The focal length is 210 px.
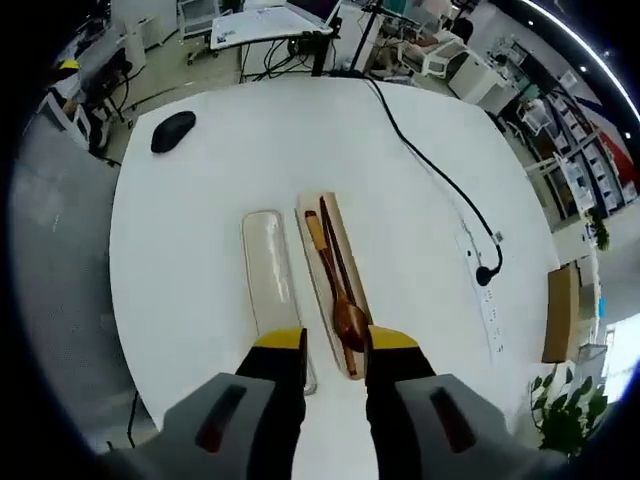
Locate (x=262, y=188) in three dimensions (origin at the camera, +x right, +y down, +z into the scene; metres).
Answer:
(-0.096, -0.065, 0.285)

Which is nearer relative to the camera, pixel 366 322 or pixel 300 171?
pixel 366 322

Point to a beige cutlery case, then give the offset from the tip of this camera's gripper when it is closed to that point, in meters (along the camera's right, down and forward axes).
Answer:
(313, 205), offset (-0.033, -0.094, 0.158)

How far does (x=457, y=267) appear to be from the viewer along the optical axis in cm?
30.9

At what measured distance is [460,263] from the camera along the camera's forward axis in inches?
12.34

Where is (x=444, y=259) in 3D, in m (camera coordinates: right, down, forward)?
(0.188, 0.042, 0.308)

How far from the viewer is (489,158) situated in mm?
474

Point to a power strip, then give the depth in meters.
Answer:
(489,312), 0.294 meters

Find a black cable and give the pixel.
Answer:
(457, 188)

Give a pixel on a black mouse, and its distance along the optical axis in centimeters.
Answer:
(172, 130), 26.0 centimeters

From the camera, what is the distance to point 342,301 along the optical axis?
238mm

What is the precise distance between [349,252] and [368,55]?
82.84 inches

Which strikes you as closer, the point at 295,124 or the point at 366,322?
the point at 366,322

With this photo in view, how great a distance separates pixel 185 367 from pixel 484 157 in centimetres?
79.9

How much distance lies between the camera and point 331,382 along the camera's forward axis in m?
0.214

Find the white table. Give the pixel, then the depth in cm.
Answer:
[201, 200], 26.0 cm

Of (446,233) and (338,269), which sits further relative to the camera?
(446,233)

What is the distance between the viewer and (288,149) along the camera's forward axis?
0.318m

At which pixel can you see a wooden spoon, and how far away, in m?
(349, 319), 0.227 m

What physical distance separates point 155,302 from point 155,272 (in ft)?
0.136

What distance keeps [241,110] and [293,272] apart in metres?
0.326

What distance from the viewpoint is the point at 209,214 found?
0.256 metres

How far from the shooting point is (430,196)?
34.7 cm
